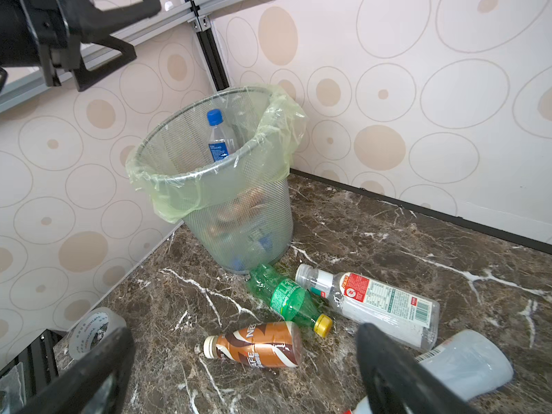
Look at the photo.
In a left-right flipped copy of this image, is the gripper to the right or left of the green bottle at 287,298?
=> Right.
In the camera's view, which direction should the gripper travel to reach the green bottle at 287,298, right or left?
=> Right.
